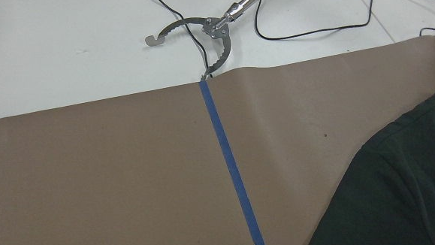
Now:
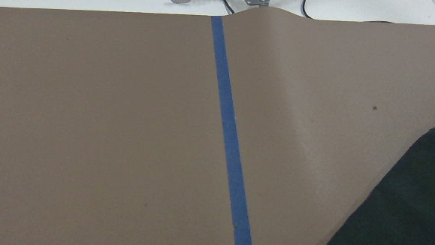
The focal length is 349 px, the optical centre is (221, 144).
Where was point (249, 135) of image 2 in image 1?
[248, 177]
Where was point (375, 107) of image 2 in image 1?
[325, 135]
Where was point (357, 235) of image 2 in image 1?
[327, 230]
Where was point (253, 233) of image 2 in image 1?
[266, 244]
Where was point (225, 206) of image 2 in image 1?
[246, 231]
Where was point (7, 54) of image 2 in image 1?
[65, 152]
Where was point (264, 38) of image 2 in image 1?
[241, 95]
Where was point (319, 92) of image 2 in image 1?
[287, 131]
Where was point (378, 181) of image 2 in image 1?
[334, 190]
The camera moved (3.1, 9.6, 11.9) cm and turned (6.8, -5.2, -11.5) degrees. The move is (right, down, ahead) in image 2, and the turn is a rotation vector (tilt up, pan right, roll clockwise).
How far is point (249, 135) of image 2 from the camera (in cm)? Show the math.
In image 1: (248, 177)
Lens distortion: small
With the camera's turn undone = (248, 177) rotated by (-6.8, 5.2, 11.5) degrees = (269, 228)
Disparity in y = 228 − 135 = 93 px
Pixels from centre = 228 − 144 = 84 px
Depth = (focal length × move down − pixels from centre × move ahead) / disparity = (349 × 9.6 − 84 × 11.9) / 93 = (3350.4 − 999.6) / 93 = 2350.8 / 93 = 25.3 cm
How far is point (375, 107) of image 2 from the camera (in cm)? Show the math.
In image 1: (325, 135)
Lens distortion: small
With the camera's turn undone = (325, 135) rotated by (-6.8, 5.2, 11.5) degrees = (357, 202)
Disparity in y = 202 − 107 = 95 px
Pixels from centre = 202 − 144 = 58 px
Depth = (focal length × move down − pixels from centre × move ahead) / disparity = (349 × 9.6 − 58 × 11.9) / 95 = (3350.4 − 690.2) / 95 = 2660.2 / 95 = 28.0 cm
